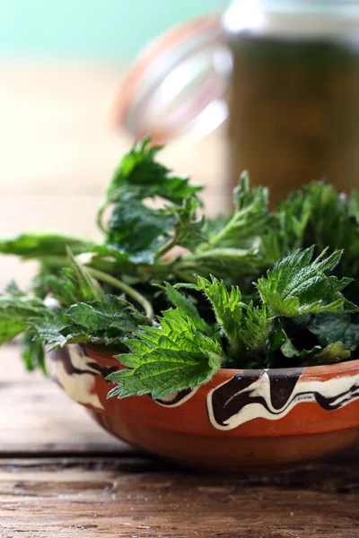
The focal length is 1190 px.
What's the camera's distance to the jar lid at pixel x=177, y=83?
89.7 cm
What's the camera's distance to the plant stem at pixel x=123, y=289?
50.9 cm
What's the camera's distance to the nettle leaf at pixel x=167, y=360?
45.4 cm
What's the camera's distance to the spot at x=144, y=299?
50.3 cm
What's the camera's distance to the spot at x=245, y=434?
46.3 cm
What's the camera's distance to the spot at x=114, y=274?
52.6 cm
